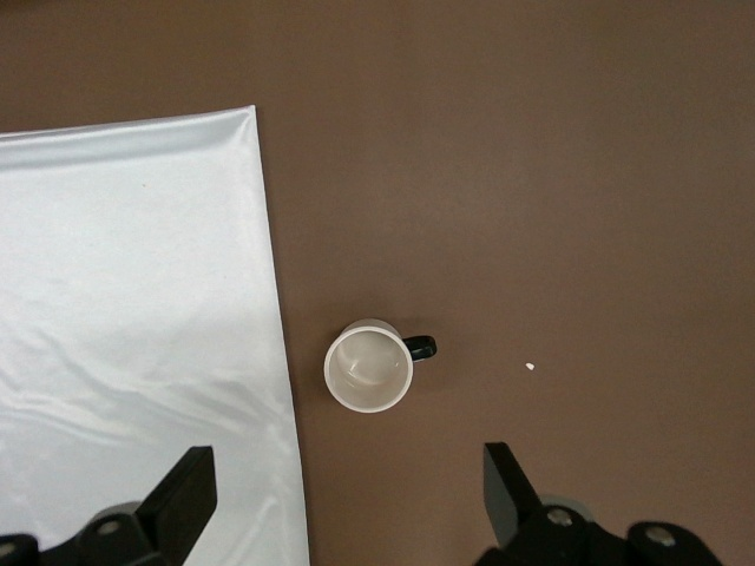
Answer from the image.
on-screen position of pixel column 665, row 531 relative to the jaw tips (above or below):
below
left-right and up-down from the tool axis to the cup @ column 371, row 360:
0.003 meters right, 0.082 meters down
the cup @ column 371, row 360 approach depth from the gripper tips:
0.403 meters
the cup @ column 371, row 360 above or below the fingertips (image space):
above
